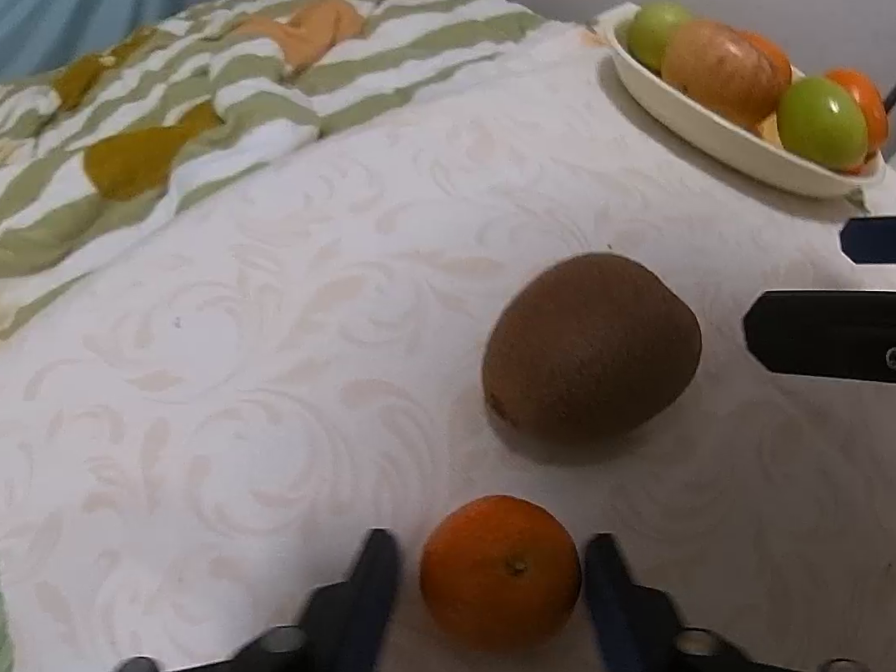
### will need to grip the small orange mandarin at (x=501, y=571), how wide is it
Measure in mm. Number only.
35

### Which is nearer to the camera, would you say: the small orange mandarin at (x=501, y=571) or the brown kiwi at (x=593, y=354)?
small orange mandarin

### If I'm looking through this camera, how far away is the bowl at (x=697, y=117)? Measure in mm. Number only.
208

